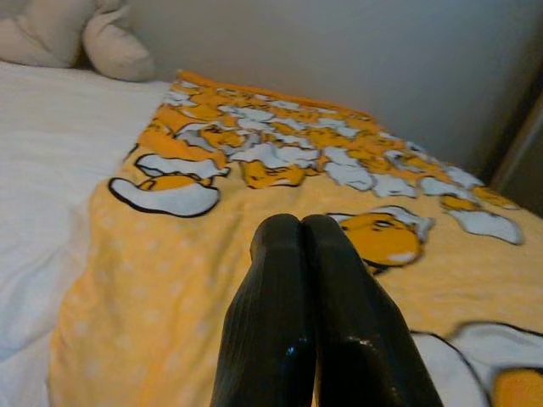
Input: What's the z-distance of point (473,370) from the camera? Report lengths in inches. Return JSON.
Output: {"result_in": 11.7}
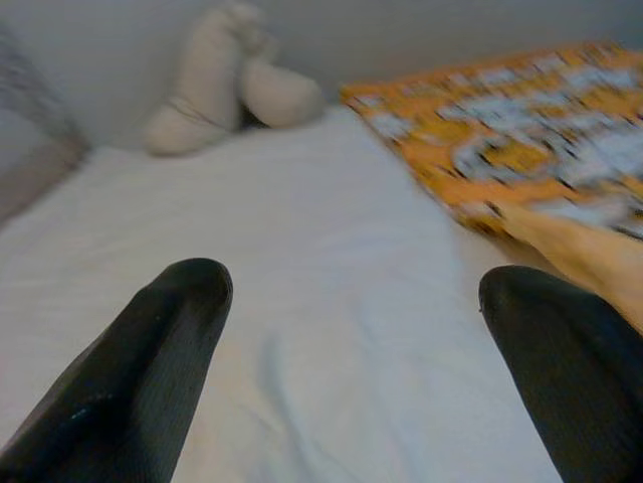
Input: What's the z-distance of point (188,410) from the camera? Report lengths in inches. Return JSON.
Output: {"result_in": 3.2}
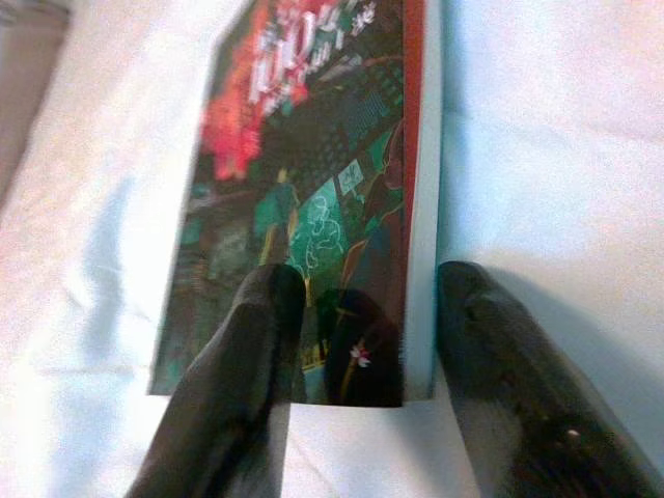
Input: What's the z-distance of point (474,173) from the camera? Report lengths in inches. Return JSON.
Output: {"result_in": 3.9}
